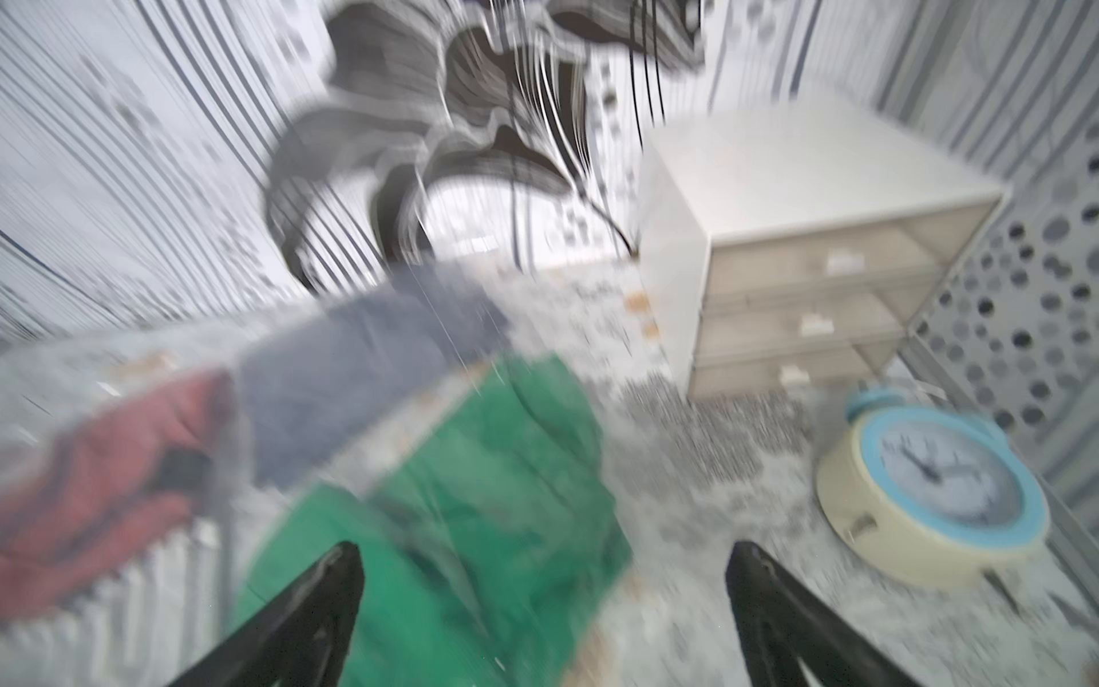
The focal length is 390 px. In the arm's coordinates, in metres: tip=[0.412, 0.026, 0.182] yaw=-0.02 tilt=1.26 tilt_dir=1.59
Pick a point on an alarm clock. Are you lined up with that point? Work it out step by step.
Alarm clock: at (933, 494)
Where the gripper would land if lowered vertically: (588, 674)
Error right in the picture ≈ 0.189 m
Error up in the picture ≈ 0.061 m
Picture right, in the arm's axes = (cos(yaw), sin(yaw)) = (cos(-0.02), sin(-0.02)) = (1.000, -0.020)
Picture up, in the arm's axes = (-sin(yaw), cos(yaw)) = (0.020, 1.000)
Move = error right * picture right + error up * picture up = 0.189 * (1.000, -0.020) + 0.061 * (0.020, 1.000) = (0.190, 0.057) m
Goal = tip + move = (0.412, 0.026) + (0.190, 0.057) = (0.602, 0.083) m
Distance to move = sqrt(0.190^2 + 0.057^2) = 0.198 m
Lined up (within 0.02 m)? 0.198 >= 0.02, so no
